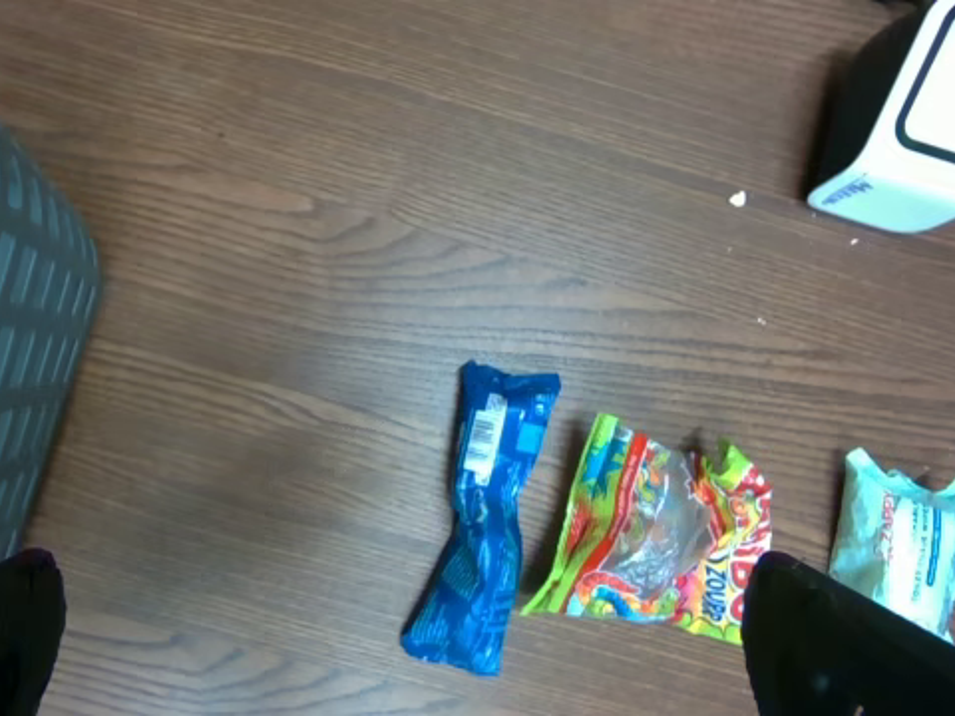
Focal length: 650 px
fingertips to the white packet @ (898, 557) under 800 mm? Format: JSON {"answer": true}
